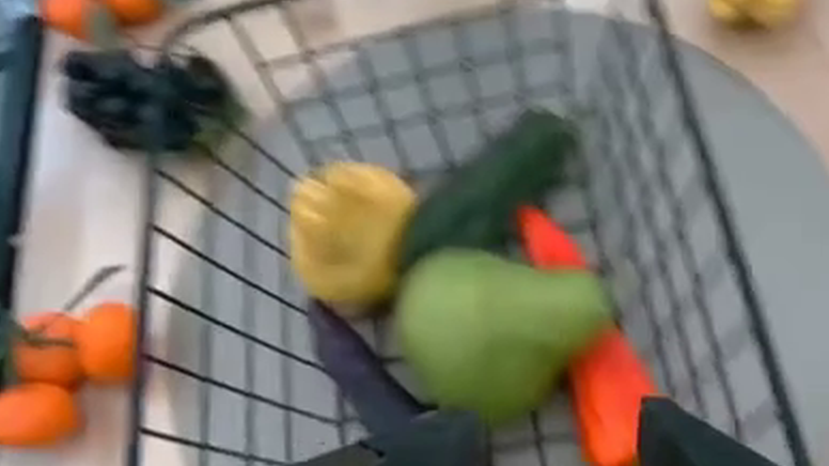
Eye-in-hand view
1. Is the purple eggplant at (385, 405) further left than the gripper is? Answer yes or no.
yes
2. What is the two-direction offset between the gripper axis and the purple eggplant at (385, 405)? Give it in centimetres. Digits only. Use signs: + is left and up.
(5.6, -10.3)
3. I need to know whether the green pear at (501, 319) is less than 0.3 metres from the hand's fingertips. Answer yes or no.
yes
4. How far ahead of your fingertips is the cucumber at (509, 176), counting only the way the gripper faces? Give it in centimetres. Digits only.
26.0
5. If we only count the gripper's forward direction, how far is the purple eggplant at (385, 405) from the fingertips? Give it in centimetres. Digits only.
19.7
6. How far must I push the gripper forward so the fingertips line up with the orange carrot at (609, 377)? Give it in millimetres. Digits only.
180
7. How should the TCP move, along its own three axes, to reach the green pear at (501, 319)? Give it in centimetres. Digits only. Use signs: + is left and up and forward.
(0.2, -4.8, 16.9)
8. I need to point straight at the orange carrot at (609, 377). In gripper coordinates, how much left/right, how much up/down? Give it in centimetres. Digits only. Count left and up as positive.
(-4.8, -7.9)
